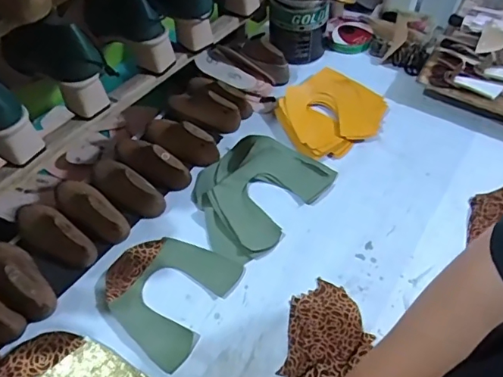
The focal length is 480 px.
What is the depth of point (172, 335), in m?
0.617
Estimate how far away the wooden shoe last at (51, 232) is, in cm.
64.1
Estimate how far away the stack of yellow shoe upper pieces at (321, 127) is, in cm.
81.2
